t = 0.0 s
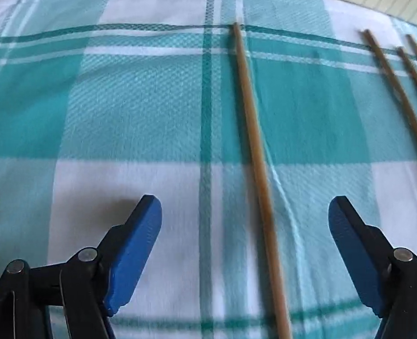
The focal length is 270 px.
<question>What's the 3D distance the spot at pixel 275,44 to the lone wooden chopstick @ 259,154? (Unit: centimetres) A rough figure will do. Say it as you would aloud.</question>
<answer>Eight centimetres.</answer>
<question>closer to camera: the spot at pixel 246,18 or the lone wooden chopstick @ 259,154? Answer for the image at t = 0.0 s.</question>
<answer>The lone wooden chopstick @ 259,154.</answer>
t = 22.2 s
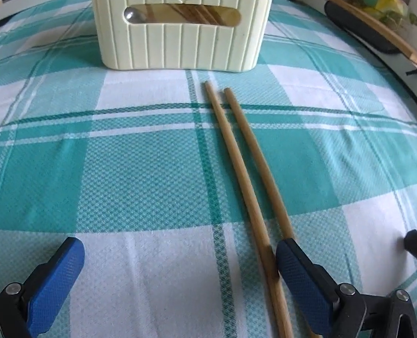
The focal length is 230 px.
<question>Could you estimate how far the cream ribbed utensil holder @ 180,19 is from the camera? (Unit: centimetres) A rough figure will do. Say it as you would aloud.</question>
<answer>Sixteen centimetres.</answer>
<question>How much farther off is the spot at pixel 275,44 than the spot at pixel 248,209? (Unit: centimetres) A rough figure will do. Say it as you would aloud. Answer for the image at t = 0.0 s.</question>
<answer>Three centimetres.</answer>
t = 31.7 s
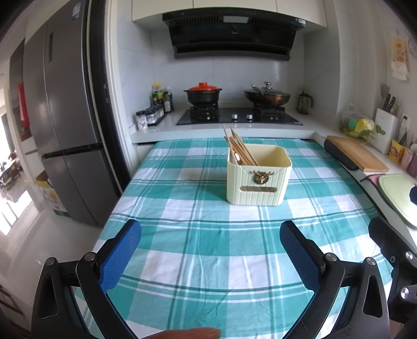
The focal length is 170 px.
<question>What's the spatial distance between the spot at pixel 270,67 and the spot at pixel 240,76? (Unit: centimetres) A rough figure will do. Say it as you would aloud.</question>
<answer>Twenty-seven centimetres.</answer>
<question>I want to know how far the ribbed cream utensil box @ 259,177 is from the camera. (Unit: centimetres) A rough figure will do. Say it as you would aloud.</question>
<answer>Thirty-eight centimetres.</answer>
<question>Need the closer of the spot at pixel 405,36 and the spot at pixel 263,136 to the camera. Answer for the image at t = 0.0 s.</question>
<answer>The spot at pixel 263,136.</answer>
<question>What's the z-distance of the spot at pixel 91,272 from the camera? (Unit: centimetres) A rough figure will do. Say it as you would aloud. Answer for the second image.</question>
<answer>Ten centimetres.</answer>
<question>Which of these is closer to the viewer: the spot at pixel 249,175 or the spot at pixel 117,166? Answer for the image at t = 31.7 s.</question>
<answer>The spot at pixel 249,175.</answer>
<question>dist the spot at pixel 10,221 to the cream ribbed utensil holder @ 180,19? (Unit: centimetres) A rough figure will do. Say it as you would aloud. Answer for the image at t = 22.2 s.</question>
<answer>Twenty centimetres.</answer>
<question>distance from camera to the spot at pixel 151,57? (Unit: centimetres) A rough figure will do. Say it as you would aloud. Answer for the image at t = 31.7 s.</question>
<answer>One hundred two centimetres.</answer>
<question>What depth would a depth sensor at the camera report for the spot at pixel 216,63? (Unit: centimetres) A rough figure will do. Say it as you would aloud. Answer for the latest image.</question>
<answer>One hundred eleven centimetres.</answer>
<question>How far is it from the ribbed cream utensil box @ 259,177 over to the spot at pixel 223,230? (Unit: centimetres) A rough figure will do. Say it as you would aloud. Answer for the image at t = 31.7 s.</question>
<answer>Fifteen centimetres.</answer>
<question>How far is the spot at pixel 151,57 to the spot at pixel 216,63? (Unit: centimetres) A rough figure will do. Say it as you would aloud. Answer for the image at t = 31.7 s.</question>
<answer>Fifty-two centimetres.</answer>
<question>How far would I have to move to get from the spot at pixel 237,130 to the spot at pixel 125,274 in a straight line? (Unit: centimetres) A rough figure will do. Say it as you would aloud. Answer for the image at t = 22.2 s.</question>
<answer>Twelve centimetres.</answer>
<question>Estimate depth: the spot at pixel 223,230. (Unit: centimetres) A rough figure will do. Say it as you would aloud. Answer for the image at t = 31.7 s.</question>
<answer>Thirty-seven centimetres.</answer>
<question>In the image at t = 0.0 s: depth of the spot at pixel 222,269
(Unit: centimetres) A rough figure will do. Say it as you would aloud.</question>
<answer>Twelve centimetres.</answer>
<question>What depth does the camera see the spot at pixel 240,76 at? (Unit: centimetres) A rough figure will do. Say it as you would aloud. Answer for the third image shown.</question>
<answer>One hundred sixteen centimetres.</answer>
